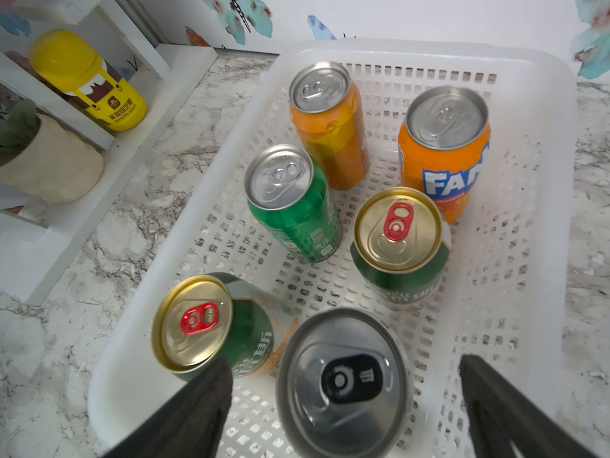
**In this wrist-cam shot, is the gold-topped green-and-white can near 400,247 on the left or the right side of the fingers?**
Right, that's it.

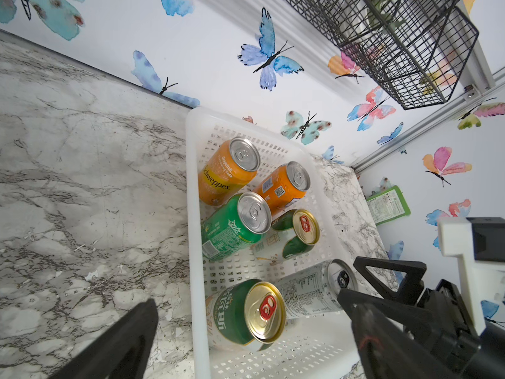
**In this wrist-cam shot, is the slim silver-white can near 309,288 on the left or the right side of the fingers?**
Right, that's it.

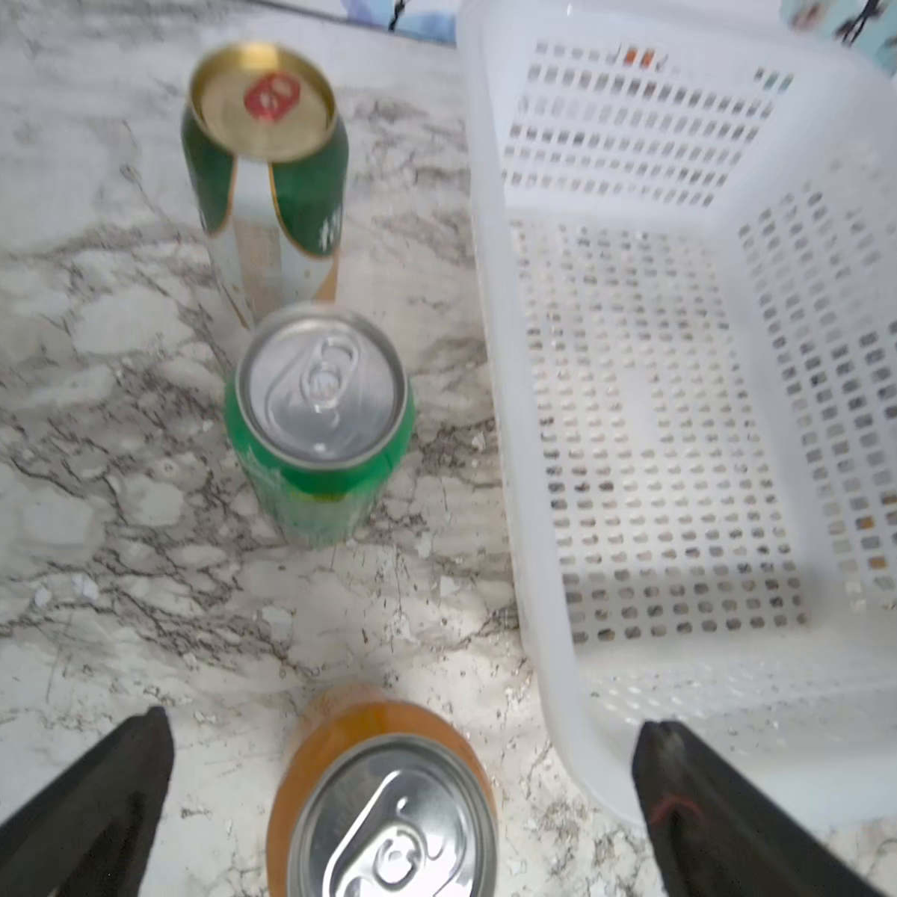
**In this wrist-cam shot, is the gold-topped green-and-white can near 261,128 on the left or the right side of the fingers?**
Left, that's it.

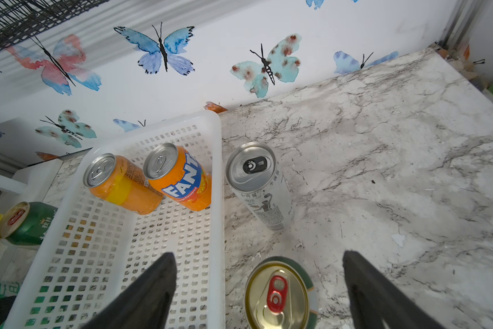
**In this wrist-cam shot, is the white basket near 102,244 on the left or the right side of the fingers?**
Left, that's it.

